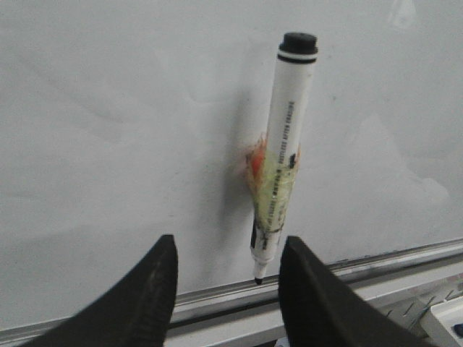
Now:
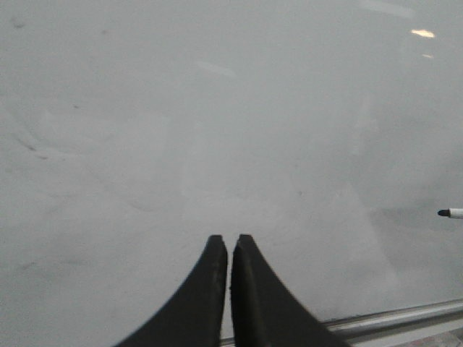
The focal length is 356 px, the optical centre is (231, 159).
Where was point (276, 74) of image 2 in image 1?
out of view
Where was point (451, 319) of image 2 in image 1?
out of view
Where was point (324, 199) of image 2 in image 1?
[365, 108]
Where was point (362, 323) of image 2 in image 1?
[399, 259]
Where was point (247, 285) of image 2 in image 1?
on the gripper
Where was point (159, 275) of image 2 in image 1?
[151, 210]
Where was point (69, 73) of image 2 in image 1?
out of view
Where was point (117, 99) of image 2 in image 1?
out of view
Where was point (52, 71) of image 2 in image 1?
out of view
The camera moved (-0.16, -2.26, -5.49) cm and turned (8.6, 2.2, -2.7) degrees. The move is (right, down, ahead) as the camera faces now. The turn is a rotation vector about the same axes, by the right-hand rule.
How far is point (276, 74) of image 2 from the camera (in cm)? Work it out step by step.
Match in image 1: out of view, so can't triangulate
Depth by eye ≈ 18.4 cm
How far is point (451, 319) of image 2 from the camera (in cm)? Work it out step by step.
Match in image 1: out of view, so can't triangulate
Depth by eye ≈ 49.4 cm
